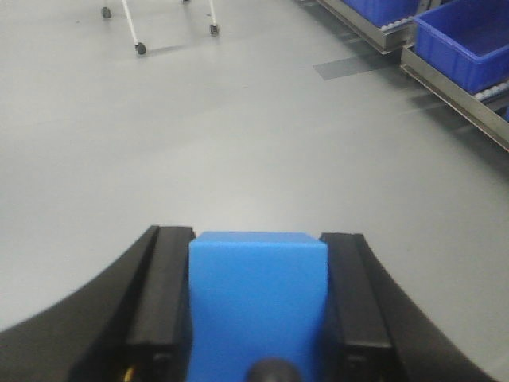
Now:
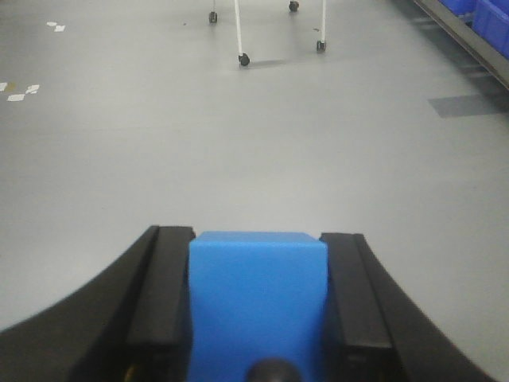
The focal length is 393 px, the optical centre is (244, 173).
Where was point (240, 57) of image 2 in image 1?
[136, 47]
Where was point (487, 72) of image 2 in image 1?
[359, 38]
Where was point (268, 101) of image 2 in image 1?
[170, 83]
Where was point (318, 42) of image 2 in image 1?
[211, 26]
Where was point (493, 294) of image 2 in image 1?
[378, 214]
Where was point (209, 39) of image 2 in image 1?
[104, 33]
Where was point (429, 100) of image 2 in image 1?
[314, 66]
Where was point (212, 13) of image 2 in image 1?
[105, 9]
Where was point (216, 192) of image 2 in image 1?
[128, 171]
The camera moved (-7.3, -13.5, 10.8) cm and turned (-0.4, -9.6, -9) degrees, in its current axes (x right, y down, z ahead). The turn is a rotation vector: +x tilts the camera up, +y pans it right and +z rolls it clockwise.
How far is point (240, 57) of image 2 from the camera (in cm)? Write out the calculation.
Match in image 1: (136, 47)
Lens distortion: small
Corrected for the turn = (136, 47) rotated by (0.4, 9.6, 9) degrees = (224, 37)
Parallax in y = 37 - 57 = -20 px
Pixels from centre = 37 - 173 = -136 px
Depth = (focal length * move down - pixels from centre * move ahead) / parallax = (393 * (-13.5) - (-136) * 10.8) / (-20) = (-5305.5 - (-1468.8)) / (-20) = -3836.7 / (-20) = 191.8 cm
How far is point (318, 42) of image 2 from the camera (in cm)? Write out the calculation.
Match in image 1: (211, 26)
Lens distortion: small
Corrected for the turn = (211, 26) rotated by (0.4, 9.6, 9) degrees = (301, 24)
Parallax in y = 24 - 42 = -18 px
Pixels from centre = 24 - 173 = -149 px
Depth = (focal length * move down - pixels from centre * move ahead) / parallax = (393 * (-13.5) - (-149) * 10.8) / (-18) = (-5305.5 - (-1609.2)) / (-18) = -3696.3 / (-18) = 205.4 cm
